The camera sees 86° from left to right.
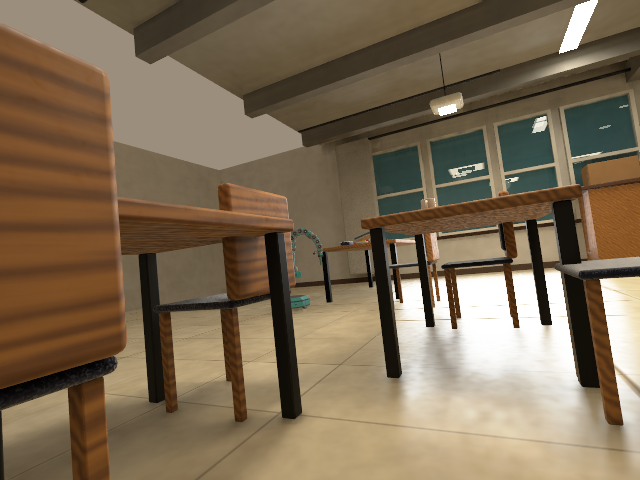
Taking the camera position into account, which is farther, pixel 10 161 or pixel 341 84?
pixel 341 84

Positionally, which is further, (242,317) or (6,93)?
(242,317)

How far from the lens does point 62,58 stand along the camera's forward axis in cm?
48.5

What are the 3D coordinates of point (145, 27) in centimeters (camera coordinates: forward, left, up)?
(394.9, 199.9, 243.4)

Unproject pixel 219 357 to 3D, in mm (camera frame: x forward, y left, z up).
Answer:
(2316, 675, -789)

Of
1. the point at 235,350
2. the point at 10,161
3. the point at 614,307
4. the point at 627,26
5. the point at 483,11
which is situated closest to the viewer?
the point at 10,161

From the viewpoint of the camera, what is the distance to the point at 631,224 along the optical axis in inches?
205.95

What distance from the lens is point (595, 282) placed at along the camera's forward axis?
101.4 cm

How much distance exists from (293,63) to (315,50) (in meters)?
0.417

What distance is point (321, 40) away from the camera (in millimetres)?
4628

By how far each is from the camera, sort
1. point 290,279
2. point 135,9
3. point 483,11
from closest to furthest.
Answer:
point 290,279 → point 135,9 → point 483,11

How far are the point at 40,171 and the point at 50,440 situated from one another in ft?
4.510

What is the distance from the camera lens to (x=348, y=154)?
8.038m

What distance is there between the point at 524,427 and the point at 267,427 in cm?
82.4

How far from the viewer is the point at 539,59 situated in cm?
565.7

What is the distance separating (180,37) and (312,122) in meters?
3.756

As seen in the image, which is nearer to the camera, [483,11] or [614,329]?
[614,329]

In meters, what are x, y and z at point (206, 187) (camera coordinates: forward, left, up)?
(9.599, 3.160, 1.462)

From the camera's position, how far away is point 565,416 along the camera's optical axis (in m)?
1.071

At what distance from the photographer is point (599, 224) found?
5.402 metres

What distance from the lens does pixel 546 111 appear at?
646.8cm

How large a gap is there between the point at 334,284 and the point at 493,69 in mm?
5419

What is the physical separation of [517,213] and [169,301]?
7.940m
